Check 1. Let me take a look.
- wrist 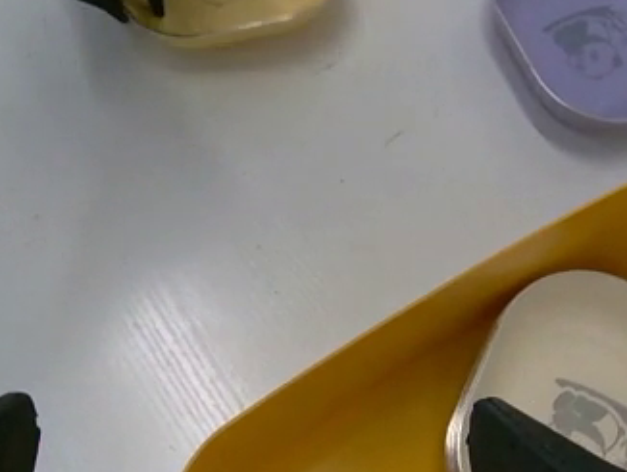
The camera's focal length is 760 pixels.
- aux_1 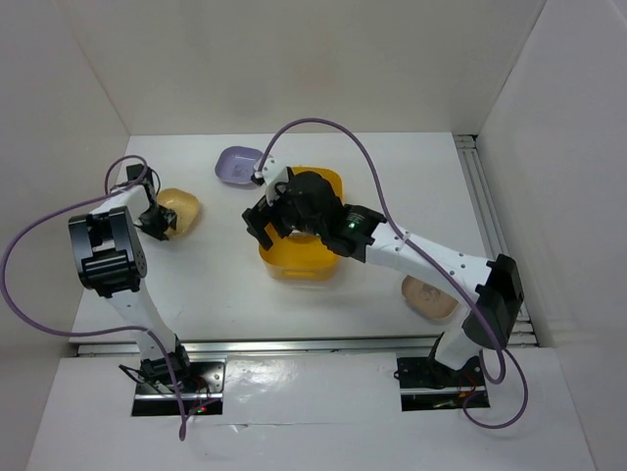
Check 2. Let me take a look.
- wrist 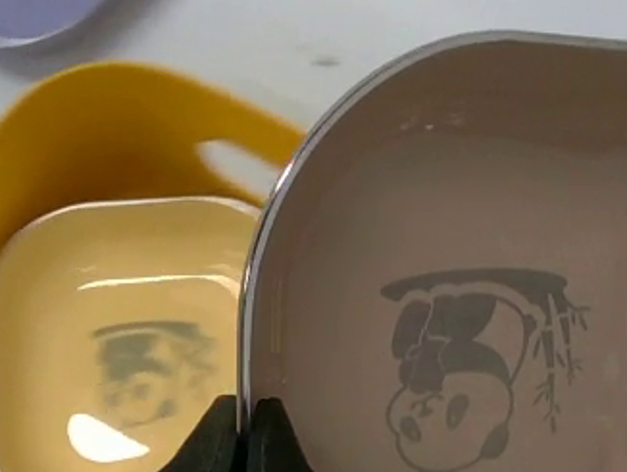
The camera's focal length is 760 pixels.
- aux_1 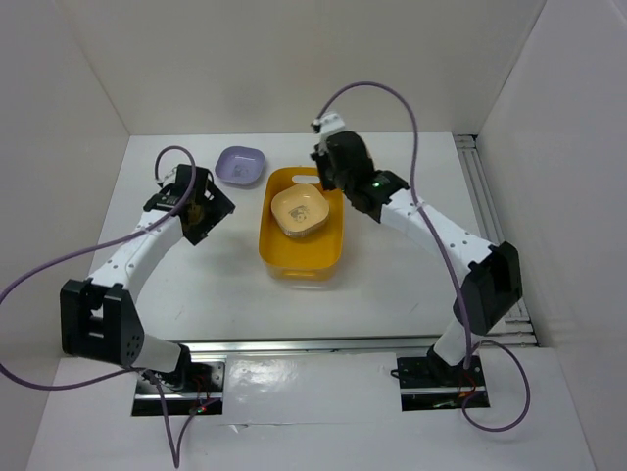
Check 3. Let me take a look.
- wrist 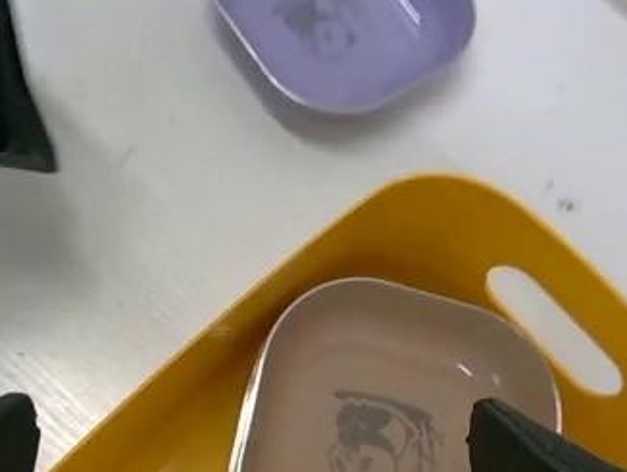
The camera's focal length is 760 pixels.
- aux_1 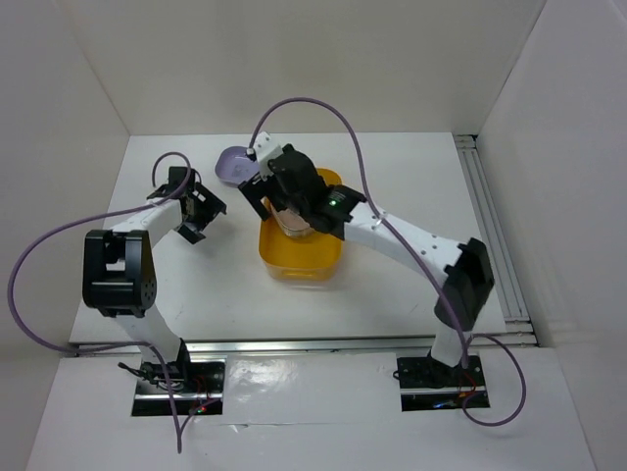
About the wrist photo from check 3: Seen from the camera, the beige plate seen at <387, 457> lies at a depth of 35.2 cm.
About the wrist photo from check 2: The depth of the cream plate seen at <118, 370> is 33.6 cm.
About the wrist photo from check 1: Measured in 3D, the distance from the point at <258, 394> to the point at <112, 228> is 13.0 cm.
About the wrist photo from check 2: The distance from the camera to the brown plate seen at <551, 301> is 18.6 cm.
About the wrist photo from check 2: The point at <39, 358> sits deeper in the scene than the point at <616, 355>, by 13.8 cm.
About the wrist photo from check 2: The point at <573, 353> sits 18.9 cm from the camera.
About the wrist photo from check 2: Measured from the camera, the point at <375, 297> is 17.0 cm away.
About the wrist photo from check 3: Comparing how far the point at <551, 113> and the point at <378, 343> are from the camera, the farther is the point at <551, 113>.
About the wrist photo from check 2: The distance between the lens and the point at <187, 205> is 35.6 cm.
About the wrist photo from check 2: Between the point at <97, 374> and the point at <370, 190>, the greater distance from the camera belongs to the point at <97, 374>.
